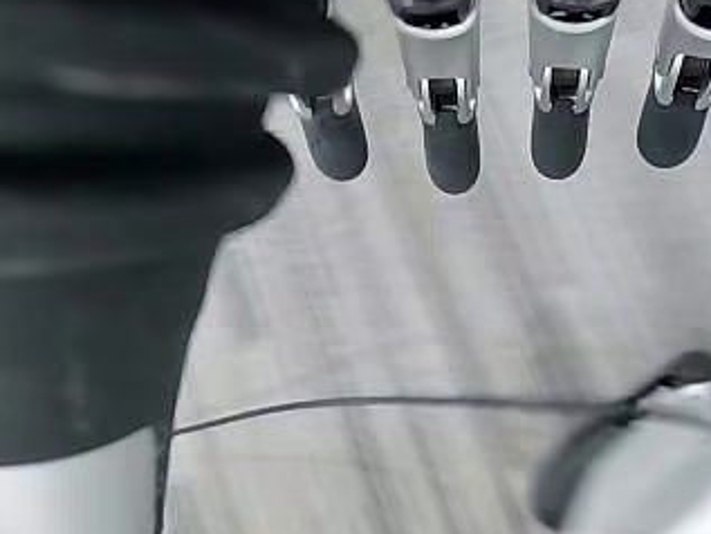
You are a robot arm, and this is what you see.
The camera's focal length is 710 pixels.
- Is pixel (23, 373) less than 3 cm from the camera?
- no
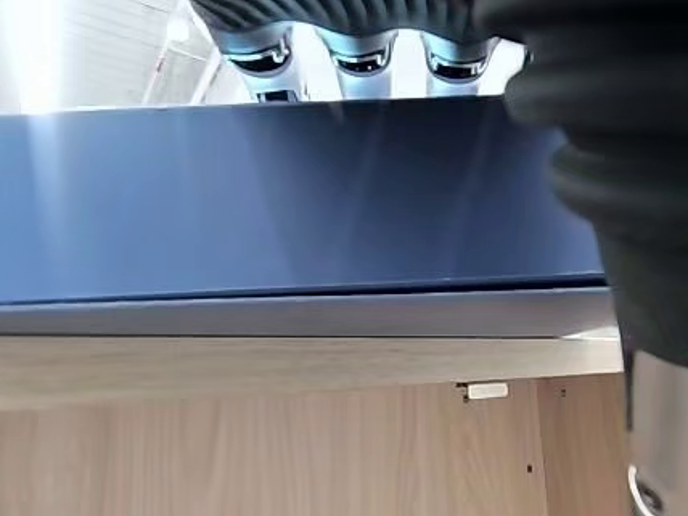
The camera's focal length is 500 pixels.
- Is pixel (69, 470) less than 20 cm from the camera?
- no
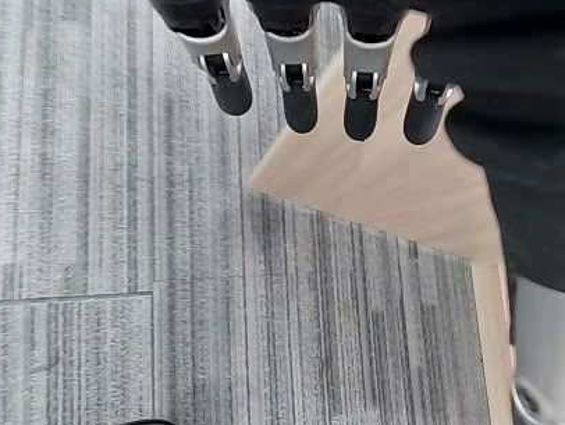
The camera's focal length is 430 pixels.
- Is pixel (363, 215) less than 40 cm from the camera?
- no
